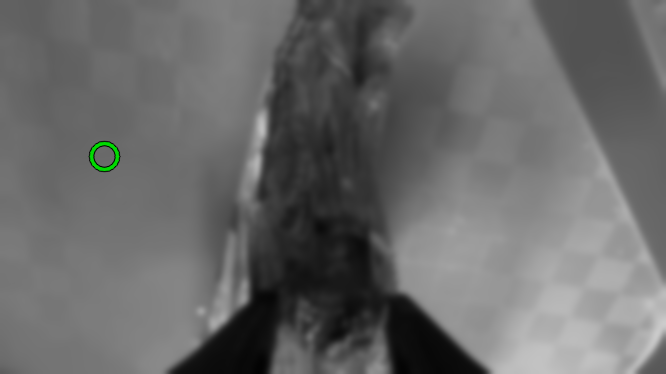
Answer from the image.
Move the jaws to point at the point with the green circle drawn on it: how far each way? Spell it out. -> left by seven centimetres, up by three centimetres
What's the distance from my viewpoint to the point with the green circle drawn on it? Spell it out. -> eleven centimetres
